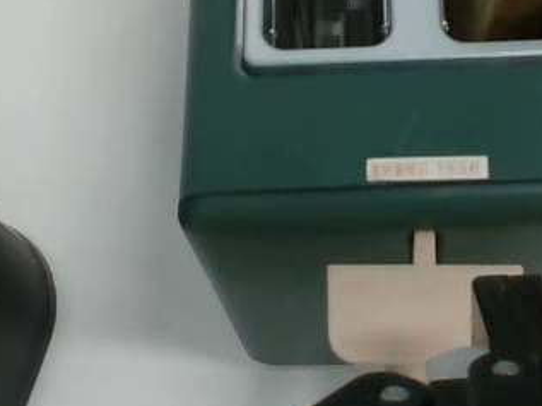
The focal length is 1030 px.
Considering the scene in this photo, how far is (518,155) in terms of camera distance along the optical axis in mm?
252

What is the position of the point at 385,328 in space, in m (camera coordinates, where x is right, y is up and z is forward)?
(0.028, -0.031, 0.255)

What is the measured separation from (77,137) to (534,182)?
0.25m

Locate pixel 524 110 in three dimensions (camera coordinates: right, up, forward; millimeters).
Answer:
(64, 23, 257)

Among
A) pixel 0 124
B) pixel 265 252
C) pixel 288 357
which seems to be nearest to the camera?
pixel 265 252

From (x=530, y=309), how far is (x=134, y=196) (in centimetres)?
28.4

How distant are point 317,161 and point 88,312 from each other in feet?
0.63

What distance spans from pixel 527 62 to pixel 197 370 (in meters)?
0.20

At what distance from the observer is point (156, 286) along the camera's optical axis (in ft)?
1.38

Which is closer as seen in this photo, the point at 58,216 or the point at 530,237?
the point at 530,237

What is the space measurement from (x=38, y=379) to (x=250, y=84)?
0.633 ft

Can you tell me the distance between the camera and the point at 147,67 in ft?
1.53

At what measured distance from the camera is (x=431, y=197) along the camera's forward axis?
0.828 feet

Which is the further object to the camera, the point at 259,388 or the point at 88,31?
the point at 88,31

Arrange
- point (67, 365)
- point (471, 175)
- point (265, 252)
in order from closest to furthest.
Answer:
point (471, 175) → point (265, 252) → point (67, 365)

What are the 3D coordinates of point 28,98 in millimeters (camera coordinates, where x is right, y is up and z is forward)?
(-106, 46, 465)

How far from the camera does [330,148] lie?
259mm

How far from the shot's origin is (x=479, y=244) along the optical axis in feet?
0.88

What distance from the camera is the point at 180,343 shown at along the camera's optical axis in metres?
0.41

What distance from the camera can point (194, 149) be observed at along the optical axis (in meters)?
0.27

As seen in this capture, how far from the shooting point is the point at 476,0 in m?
0.31

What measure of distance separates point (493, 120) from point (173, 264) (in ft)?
0.65

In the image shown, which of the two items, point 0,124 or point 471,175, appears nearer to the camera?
point 471,175
